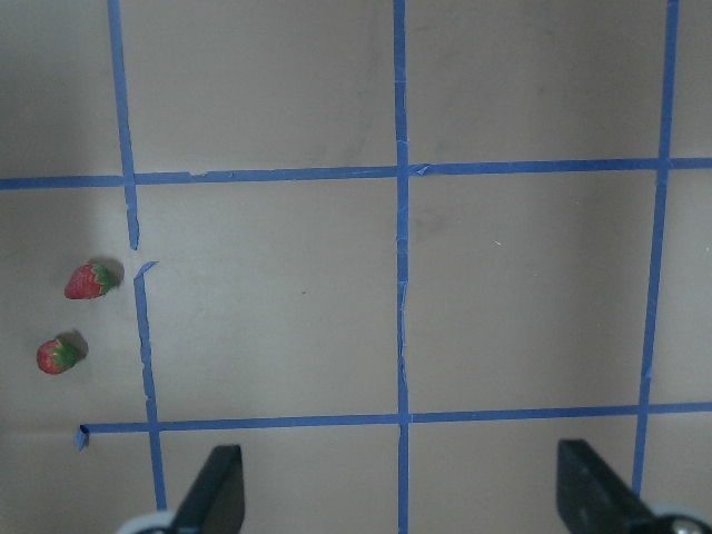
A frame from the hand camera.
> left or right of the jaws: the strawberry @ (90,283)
left
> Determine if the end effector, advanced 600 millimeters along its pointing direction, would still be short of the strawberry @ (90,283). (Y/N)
N
